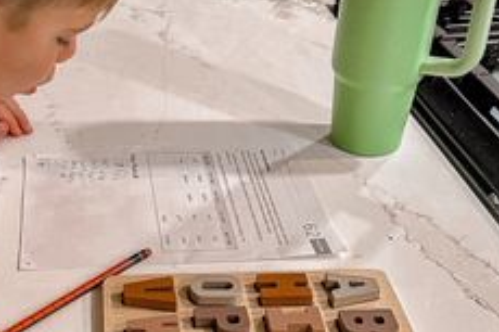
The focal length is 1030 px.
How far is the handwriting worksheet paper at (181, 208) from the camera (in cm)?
96.1
